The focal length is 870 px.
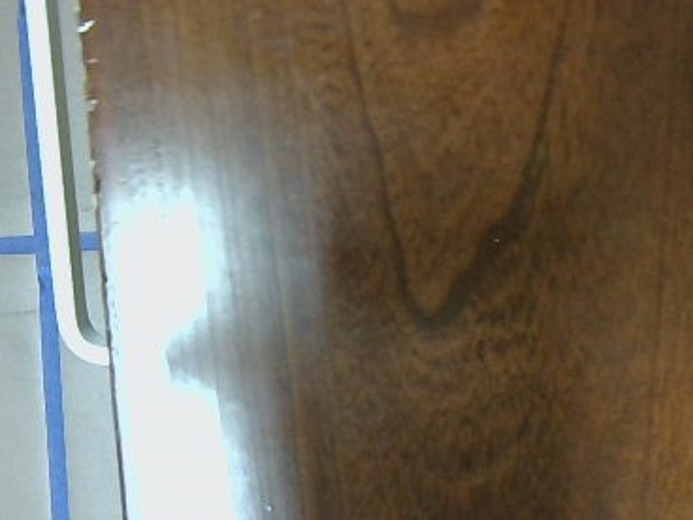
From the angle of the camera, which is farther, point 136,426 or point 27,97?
point 27,97

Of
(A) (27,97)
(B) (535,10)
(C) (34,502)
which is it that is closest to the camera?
(B) (535,10)

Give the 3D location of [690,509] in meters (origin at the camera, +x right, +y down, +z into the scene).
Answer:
(0.110, 0.080, 0.281)

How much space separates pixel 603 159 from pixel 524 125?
26 mm

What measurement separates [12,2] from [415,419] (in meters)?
0.332

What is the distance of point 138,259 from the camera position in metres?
0.269

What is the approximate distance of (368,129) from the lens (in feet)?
0.863

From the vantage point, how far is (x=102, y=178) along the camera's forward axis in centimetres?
26.5

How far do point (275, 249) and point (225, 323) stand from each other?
0.092 feet

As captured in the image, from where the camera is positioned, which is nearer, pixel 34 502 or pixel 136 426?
pixel 136 426

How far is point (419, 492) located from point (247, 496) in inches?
2.17

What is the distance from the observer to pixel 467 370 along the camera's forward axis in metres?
0.275

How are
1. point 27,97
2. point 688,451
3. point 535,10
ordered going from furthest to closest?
point 27,97 → point 688,451 → point 535,10

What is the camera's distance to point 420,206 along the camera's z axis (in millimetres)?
267

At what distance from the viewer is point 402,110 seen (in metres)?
0.262

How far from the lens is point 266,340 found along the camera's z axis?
27.4 centimetres

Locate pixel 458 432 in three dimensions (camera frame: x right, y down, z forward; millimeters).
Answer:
(36, 55, 278)

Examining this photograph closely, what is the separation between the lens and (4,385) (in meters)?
0.499

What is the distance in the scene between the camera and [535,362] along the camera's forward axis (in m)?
0.274

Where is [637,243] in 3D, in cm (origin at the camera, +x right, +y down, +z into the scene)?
(9.0, -0.5, 26.7)

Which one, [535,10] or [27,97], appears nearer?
[535,10]

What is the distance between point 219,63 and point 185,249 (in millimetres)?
58

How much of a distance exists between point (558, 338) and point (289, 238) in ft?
0.294
